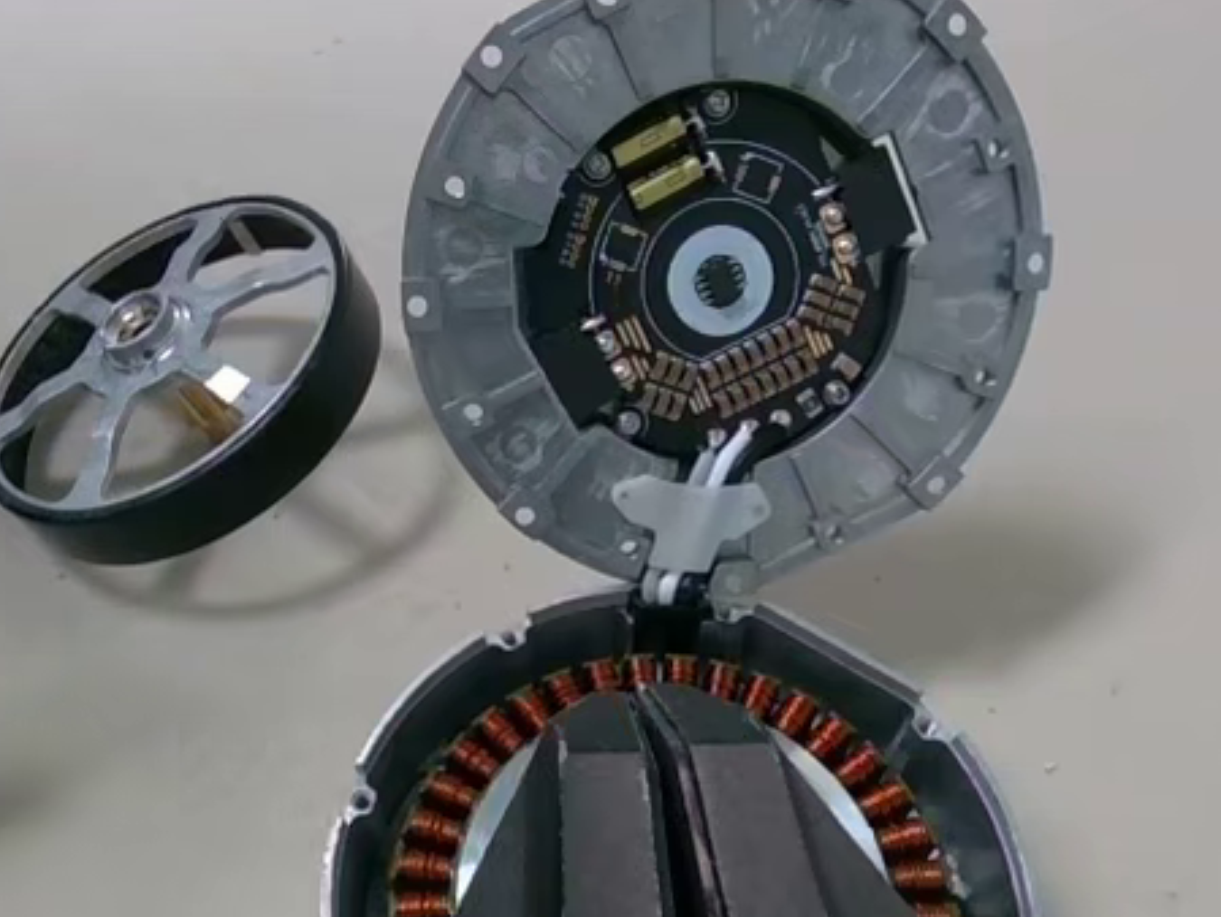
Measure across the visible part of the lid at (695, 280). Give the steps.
Actual size ≈ 9.3 cm
Opposite edges: (405, 280), (1045, 280)
Apparent size = 1045 − 405 = 640 px
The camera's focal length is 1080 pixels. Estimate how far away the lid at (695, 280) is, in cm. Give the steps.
Depth = focal length × actual size ÷ apparent size = 1080 × 9.3 ÷ 640 = 15.7 cm
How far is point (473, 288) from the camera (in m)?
0.153
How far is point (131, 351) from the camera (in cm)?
19.9
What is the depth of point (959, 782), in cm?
15.3
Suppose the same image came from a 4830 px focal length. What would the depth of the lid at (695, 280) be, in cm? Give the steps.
Depth = focal length × actual size ÷ apparent size = 4830 × 9.3 ÷ 640 = 70.2 cm
